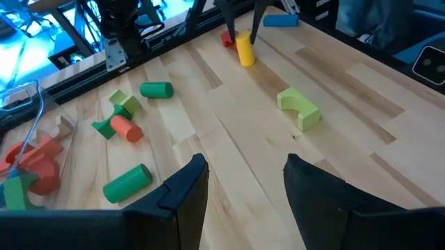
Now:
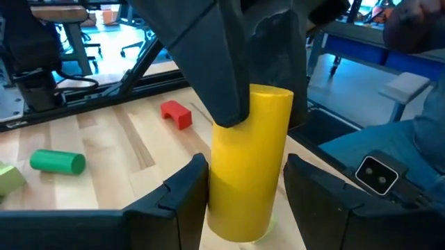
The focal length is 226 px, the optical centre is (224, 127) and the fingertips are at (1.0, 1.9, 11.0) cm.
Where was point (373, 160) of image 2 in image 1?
[431, 49]
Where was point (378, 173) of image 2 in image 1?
[437, 63]
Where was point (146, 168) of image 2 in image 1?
[216, 87]
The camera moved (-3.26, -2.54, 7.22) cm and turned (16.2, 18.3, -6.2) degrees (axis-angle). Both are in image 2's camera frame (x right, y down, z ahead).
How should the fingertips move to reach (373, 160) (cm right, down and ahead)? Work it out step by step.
In image 1: (431, 49)
Lens distortion: small
With the camera's turn undone = (431, 49) rotated by (-16.2, -18.3, 6.2) degrees = (323, 138)
Parallax in x = 323 - 373 = -50 px
Pixels from centre = 323 - 224 = 99 px
Depth = (focal length * move right - pixels from centre * move ahead) / parallax = (226 * (-3.26) - 99 * 7.22) / (-50) = (-736.76 - 714.78) / (-50) = -1451.54 / (-50) = 29.0 cm
Right of the camera ≈ 19.3 cm
Down from the camera ≈ 4.3 cm
Offset = (right, down, depth) - fingertips = (19.3, 4.3, 29.0) - (1.0, 1.9, 11.0) = (18.3, 2.4, 18.0) cm
If I closed now, would that point be between the fingertips? no
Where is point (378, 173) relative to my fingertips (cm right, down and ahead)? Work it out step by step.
In image 1: (437, 63)
Lens distortion: small
With the camera's turn undone = (437, 63) rotated by (-16.2, -18.3, 6.2) degrees = (328, 150)
Parallax in x = 328 - 378 = -50 px
Pixels from centre = 328 - 224 = 104 px
Depth = (focal length * move right - pixels from centre * move ahead) / parallax = (226 * (-3.26) - 104 * 7.22) / (-50) = (-736.76 - 750.88) / (-50) = -1487.64 / (-50) = 29.8 cm
Right of the camera ≈ 20.6 cm
Down from the camera ≈ 6.2 cm
Offset = (right, down, depth) - fingertips = (20.6, 6.2, 29.8) - (1.0, 1.9, 11.0) = (19.6, 4.3, 18.8) cm
If I closed now, would that point be between the fingertips? no
